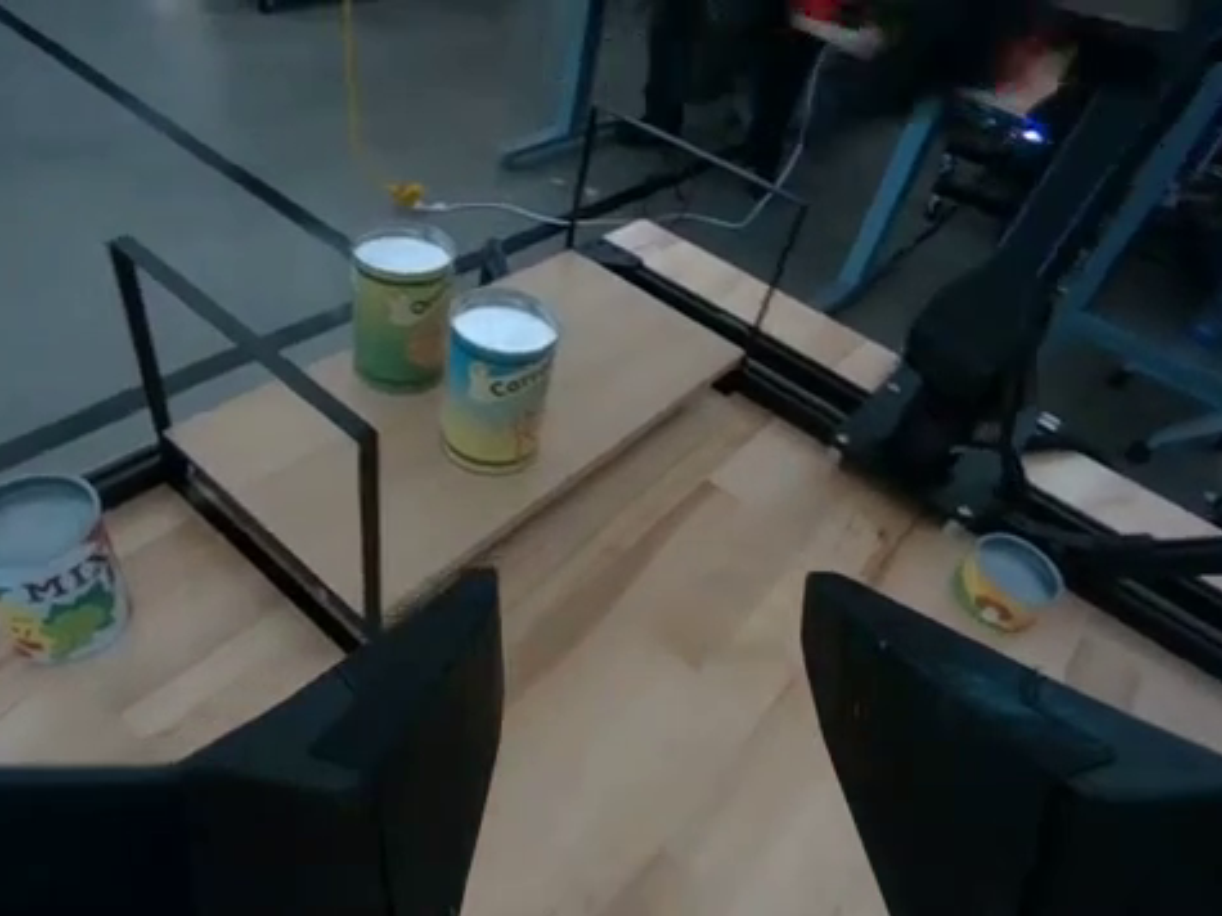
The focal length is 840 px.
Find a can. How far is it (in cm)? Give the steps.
Pixel: (32, 541)
Endpoints: (13, 479), (73, 659)
Apparent size = sqrt((73 - 13)^2 + (659 - 479)^2) = 190 px
Real size ≈ 10.1 cm
Distance = focal length * real size / apparent size = 840 * 10.1 / 190 = 44.7 cm
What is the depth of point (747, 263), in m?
2.658
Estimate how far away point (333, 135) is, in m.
2.867
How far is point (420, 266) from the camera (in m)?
0.535
